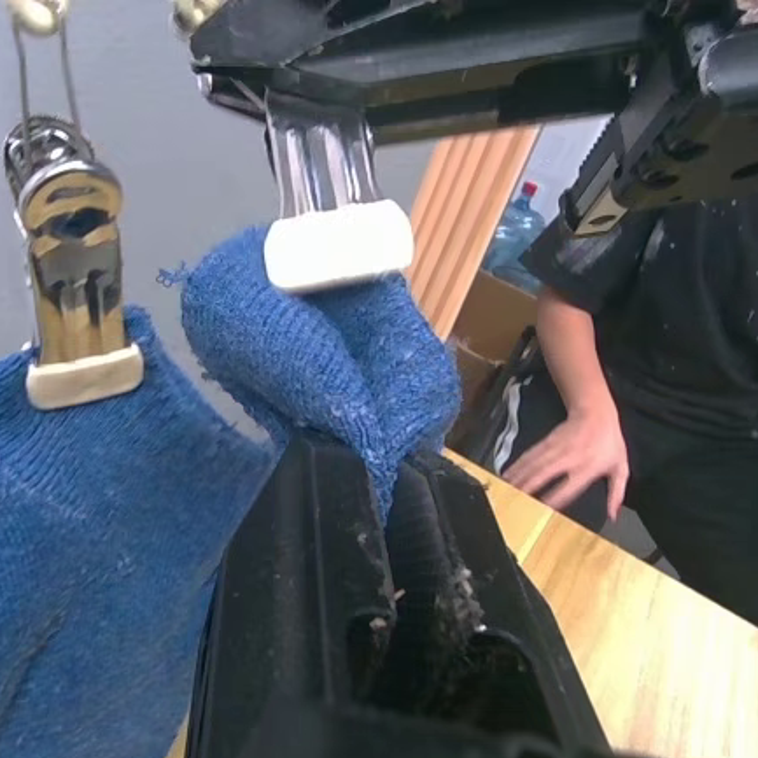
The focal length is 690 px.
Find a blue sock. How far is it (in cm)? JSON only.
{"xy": [347, 363], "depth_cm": 8.9}
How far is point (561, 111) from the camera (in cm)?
11.4
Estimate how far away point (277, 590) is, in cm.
6.3
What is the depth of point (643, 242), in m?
0.887
